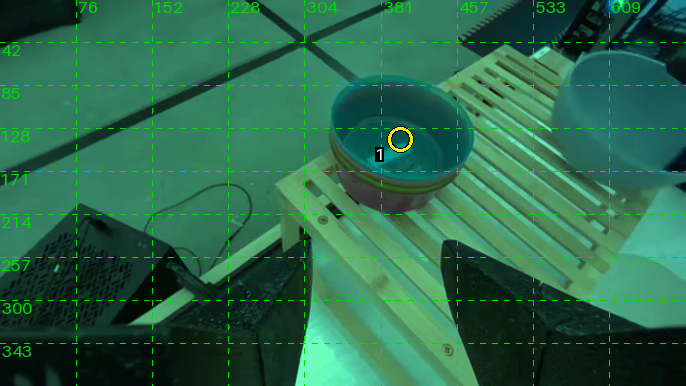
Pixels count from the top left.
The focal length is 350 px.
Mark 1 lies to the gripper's right.
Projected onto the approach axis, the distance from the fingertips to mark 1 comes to 23.5 centimetres.
